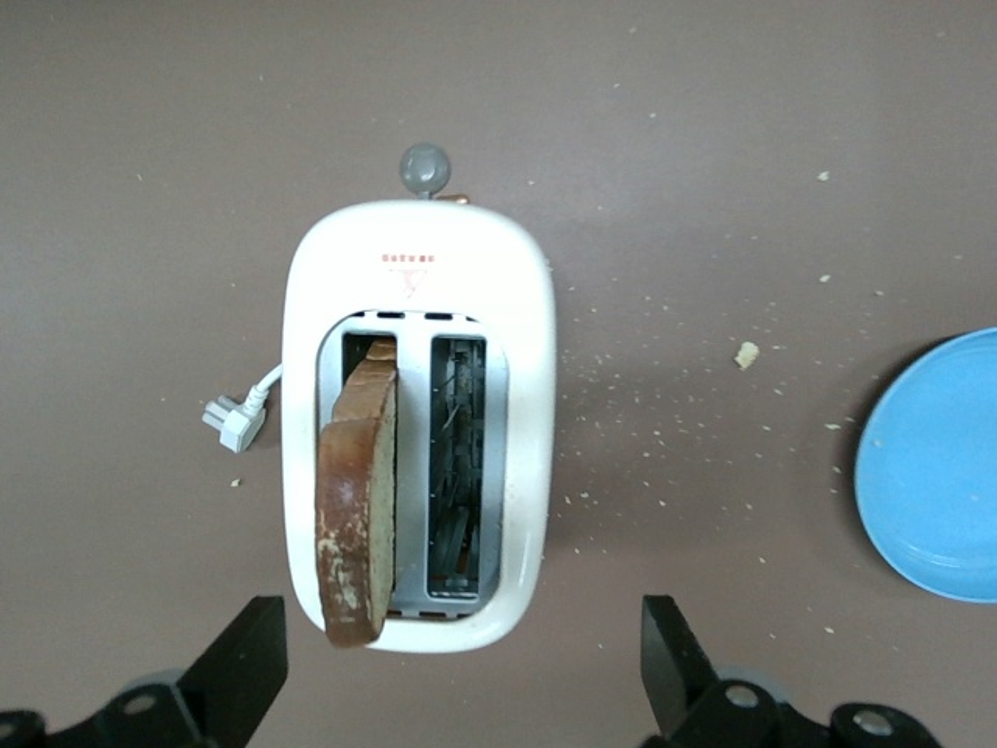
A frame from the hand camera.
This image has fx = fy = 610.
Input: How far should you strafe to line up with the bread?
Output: 1.7 inches left
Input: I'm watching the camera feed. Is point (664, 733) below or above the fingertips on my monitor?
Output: below
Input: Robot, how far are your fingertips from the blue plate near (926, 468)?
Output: 16.3 inches
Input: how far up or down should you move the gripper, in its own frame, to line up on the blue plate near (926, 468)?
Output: 1.0 inches down
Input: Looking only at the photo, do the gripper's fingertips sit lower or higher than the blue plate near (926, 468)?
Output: lower
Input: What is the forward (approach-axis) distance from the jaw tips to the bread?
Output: 2.0 inches
